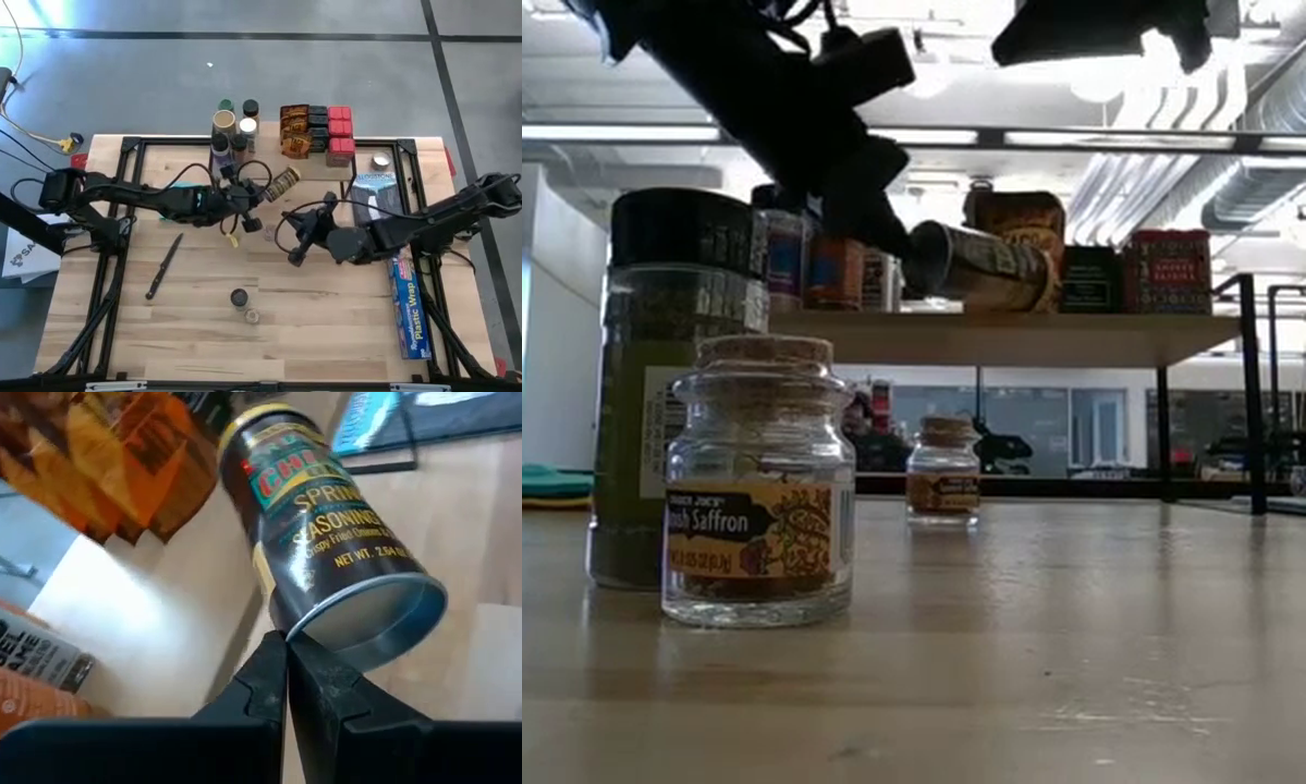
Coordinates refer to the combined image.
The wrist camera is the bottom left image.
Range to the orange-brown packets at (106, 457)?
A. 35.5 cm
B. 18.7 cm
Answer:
B
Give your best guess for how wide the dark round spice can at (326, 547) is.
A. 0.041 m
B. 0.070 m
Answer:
A
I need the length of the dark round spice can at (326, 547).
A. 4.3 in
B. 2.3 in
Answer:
A
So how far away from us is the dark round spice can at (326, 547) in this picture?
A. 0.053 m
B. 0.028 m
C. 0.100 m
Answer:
C
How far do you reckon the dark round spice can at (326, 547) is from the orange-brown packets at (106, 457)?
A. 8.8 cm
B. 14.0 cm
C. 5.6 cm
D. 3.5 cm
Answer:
B
